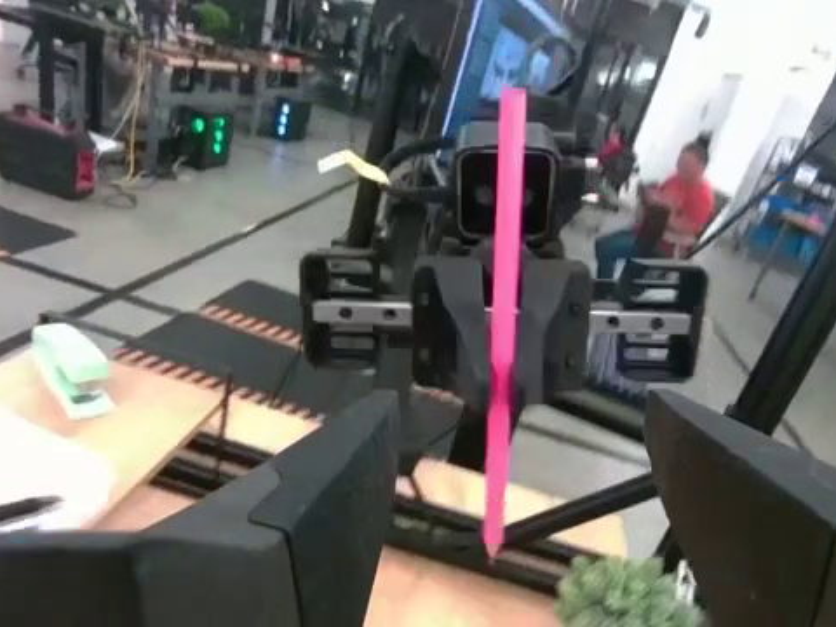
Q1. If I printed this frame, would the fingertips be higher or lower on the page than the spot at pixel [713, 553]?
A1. Higher.

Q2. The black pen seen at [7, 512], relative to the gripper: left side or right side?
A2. Left.

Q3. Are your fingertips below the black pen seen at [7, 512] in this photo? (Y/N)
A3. N.

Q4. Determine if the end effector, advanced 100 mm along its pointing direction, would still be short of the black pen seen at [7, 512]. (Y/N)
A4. Y.

